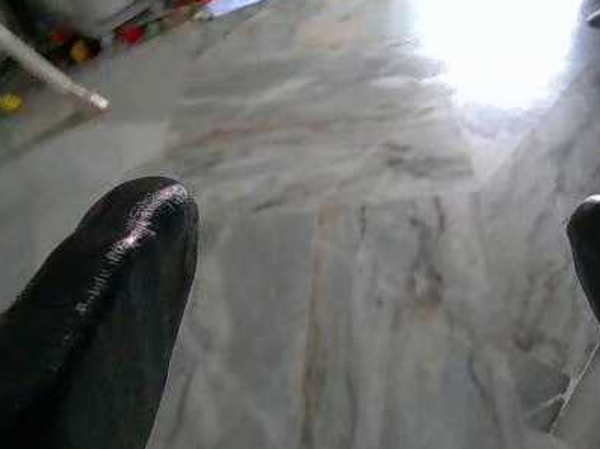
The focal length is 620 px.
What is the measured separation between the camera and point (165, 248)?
0.088 metres

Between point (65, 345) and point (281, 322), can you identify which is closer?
point (65, 345)

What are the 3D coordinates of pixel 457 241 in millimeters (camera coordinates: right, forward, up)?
(273, 1044, -29)

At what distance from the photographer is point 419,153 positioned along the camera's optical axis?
1.213m

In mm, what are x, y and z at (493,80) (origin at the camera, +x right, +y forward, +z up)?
(437, 1330, 322)

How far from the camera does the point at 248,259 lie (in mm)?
1104

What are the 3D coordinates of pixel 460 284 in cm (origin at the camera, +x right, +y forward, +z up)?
(26.2, 98.4, -9.9)

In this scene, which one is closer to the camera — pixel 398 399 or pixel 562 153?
pixel 398 399

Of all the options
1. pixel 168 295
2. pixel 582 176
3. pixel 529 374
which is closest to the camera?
pixel 168 295

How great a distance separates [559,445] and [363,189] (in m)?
0.561

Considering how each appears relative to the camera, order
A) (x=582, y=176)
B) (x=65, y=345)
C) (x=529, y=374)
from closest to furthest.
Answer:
(x=65, y=345), (x=529, y=374), (x=582, y=176)

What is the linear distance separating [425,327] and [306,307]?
0.196m

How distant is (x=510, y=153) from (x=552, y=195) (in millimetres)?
135

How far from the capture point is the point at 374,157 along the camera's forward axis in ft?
4.022

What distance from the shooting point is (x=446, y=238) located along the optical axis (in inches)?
41.49

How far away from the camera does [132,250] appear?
79 millimetres

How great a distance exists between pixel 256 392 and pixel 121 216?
88.2cm

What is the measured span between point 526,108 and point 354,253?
518mm

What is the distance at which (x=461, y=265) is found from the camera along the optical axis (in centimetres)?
100.8

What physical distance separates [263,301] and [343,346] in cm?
16.4

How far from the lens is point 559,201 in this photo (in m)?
1.059

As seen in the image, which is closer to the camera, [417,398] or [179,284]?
[179,284]

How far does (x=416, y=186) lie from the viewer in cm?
115.1
